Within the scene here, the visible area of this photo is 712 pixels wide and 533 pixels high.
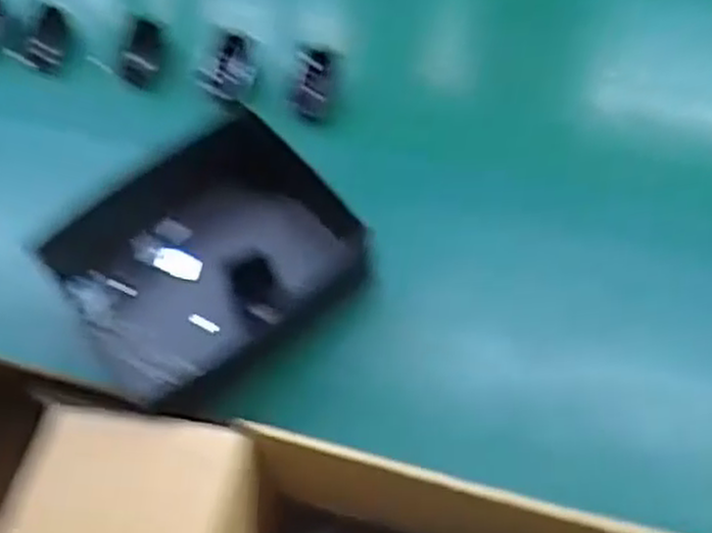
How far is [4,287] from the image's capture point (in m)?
0.946

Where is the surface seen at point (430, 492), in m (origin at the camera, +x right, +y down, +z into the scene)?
(0.064, 0.195, 0.693)

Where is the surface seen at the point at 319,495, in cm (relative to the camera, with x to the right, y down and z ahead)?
(-3.3, 20.4, 71.4)

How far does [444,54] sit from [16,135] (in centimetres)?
94.1

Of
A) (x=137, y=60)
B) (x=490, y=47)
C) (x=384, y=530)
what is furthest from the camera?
(x=490, y=47)

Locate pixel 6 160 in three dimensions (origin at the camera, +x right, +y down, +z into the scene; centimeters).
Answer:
(-41.2, -12.5, 94.5)

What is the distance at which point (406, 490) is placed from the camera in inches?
27.59

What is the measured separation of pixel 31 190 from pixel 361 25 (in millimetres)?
938

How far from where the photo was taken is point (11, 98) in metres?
0.934

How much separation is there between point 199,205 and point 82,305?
0.139 m

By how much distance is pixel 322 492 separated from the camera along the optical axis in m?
0.716

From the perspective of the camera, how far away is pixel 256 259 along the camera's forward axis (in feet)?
2.361

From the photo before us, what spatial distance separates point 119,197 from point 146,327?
0.391ft

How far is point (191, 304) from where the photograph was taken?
28.95 inches

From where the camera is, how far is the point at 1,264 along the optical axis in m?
0.948

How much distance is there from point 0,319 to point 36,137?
0.219 metres

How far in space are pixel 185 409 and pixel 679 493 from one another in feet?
2.375

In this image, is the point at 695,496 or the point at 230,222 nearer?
the point at 230,222

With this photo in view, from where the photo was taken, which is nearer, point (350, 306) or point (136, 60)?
point (350, 306)

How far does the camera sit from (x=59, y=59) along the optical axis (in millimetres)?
932

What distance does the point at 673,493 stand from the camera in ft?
3.564

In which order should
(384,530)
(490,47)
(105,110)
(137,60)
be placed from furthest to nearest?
1. (490,47)
2. (105,110)
3. (137,60)
4. (384,530)

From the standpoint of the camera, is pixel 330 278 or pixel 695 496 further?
pixel 695 496
